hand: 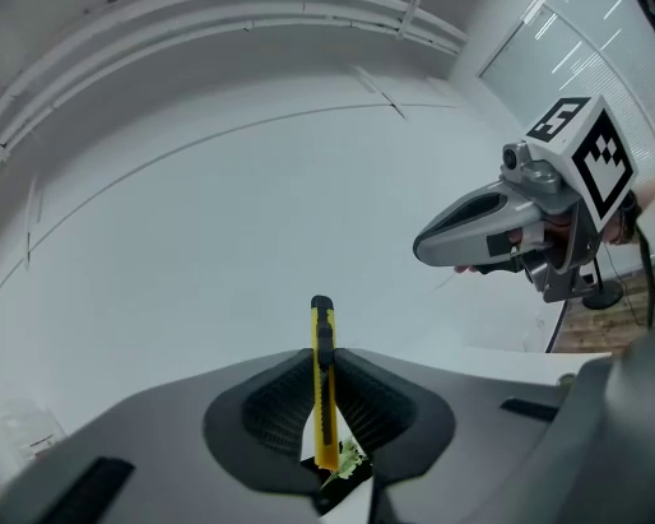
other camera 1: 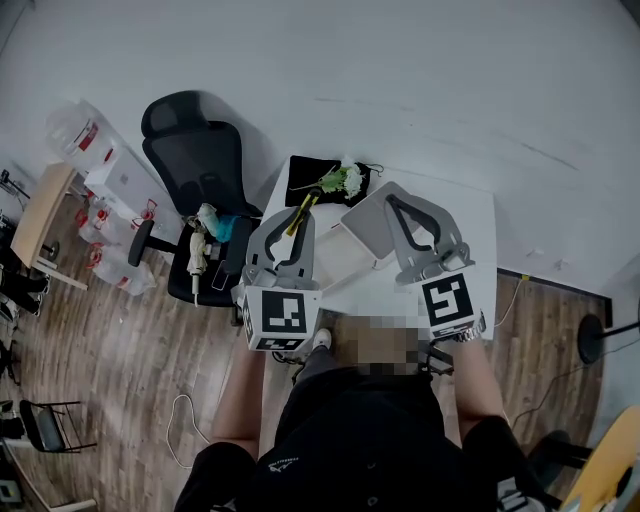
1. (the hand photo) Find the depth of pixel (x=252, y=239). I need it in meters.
roughly 0.656 m
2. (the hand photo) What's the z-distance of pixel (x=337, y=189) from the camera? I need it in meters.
roughly 0.778 m
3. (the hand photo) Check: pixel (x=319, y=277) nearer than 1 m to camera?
yes
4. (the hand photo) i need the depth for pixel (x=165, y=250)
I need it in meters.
roughly 0.569 m
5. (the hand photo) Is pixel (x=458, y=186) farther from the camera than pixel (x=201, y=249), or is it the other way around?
pixel (x=458, y=186)
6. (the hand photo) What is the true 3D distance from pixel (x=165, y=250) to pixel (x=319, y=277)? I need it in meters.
roughly 0.578 m
